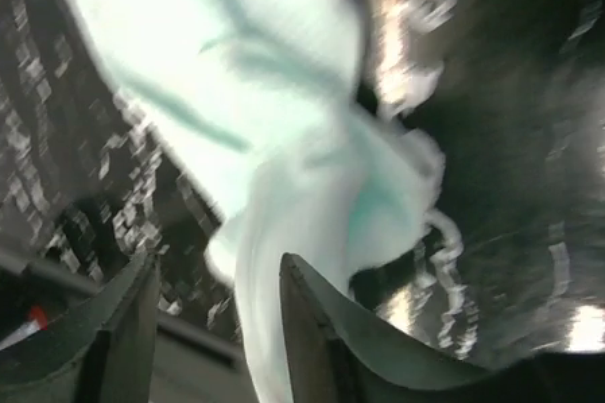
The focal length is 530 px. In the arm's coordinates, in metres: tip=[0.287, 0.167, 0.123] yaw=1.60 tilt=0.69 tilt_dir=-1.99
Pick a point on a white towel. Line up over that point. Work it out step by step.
White towel: pixel (214, 8)
Going straight down, the gripper lands at: (376, 125)
Error right in the picture ≈ -0.087 m
Error up in the picture ≈ 0.035 m
Picture right, in the arm's axes = (cos(yaw), sin(yaw)) = (cos(1.60), sin(1.60)) = (-0.029, 1.000)
Picture up, in the arm's axes = (-sin(yaw), cos(yaw)) = (-1.000, -0.029)
Move = error right · picture right + error up · picture up = -0.087 · (-0.029, 1.000) + 0.035 · (-1.000, -0.029) = (-0.032, -0.088) m
Target = tip + move = (0.287, 0.167) + (-0.032, -0.088) = (0.255, 0.079) m
Distance to move = √((-0.032)² + (-0.088)²) = 0.094 m
Lined up before the move (within 0.02 m)? 0.094 ≥ 0.02, so no
